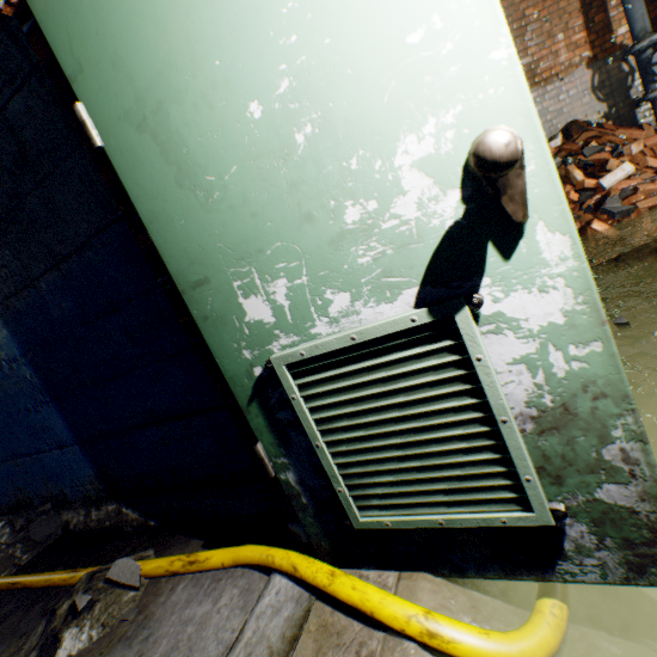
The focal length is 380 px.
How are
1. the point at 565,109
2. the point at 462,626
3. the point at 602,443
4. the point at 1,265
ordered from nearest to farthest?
the point at 602,443, the point at 462,626, the point at 1,265, the point at 565,109

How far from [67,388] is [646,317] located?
3559 mm

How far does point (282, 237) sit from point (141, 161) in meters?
0.51

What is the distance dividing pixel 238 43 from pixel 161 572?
2163mm

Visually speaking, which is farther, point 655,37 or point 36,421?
point 655,37

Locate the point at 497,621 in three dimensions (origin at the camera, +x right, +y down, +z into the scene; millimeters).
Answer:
(491, 848, 1160)

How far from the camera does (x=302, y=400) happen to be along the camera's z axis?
118 cm

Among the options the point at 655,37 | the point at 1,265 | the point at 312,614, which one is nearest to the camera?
the point at 312,614

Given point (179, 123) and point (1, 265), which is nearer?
point (179, 123)

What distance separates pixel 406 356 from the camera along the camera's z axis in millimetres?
985

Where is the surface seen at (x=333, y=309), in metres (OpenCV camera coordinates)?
(0.01, -0.05, 1.04)

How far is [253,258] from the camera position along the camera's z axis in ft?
3.55

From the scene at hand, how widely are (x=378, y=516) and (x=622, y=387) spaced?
0.78 m

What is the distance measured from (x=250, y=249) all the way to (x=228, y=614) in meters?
1.38

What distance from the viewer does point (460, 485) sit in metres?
1.07

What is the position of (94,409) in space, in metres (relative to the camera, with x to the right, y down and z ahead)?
(-1.40, 0.48, 2.31)

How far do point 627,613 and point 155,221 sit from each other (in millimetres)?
1832

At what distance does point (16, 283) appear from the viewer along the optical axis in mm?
2154

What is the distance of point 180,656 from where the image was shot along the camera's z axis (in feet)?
4.66

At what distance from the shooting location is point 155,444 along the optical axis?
7.20 ft

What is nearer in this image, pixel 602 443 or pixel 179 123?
pixel 602 443

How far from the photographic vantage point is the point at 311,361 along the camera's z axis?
1.12 meters

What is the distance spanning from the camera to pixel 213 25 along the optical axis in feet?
2.88
